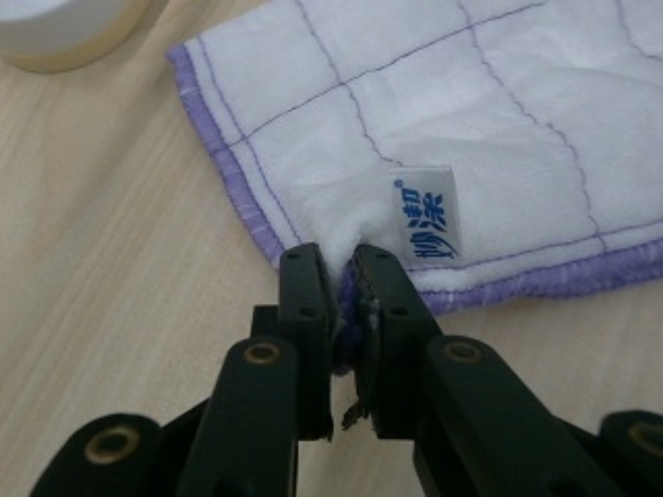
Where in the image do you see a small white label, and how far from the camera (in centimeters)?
[423, 212], 10.7 centimeters

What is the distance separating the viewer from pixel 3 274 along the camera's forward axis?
135 mm

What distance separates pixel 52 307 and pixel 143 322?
30 millimetres

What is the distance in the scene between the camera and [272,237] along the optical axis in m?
0.121

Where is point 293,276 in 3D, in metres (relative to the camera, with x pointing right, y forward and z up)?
(-0.008, 0.090, -0.006)

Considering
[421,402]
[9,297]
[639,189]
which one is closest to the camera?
[421,402]

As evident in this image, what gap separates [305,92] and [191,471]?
117 mm

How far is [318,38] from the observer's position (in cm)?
14.5

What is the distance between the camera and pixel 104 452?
0.053 m

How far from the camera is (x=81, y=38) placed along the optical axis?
0.145 meters

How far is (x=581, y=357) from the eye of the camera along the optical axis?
125 mm

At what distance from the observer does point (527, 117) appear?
4.97 inches

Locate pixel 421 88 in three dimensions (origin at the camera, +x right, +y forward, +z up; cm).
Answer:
(2.6, 13.6, 4.8)

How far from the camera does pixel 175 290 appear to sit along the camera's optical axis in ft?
0.434

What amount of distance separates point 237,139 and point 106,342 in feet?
0.237

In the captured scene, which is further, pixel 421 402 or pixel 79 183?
pixel 79 183

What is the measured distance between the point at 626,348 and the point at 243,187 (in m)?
0.113

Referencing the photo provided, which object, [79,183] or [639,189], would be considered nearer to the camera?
[639,189]
